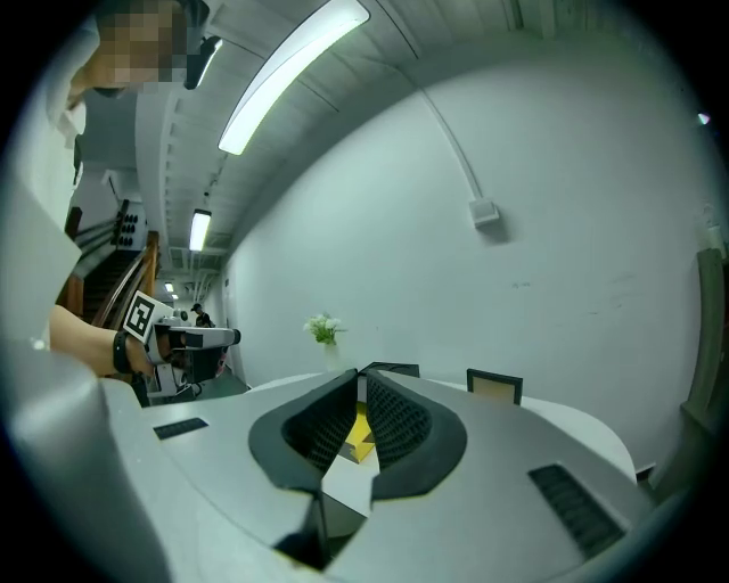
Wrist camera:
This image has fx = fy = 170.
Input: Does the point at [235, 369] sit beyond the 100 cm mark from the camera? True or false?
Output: true
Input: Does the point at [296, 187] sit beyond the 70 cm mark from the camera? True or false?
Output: true
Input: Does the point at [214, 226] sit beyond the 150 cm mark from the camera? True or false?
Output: true
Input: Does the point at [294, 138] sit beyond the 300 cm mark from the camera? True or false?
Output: false
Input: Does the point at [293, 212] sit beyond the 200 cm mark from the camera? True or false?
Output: false
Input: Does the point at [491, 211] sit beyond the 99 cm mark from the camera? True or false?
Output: false
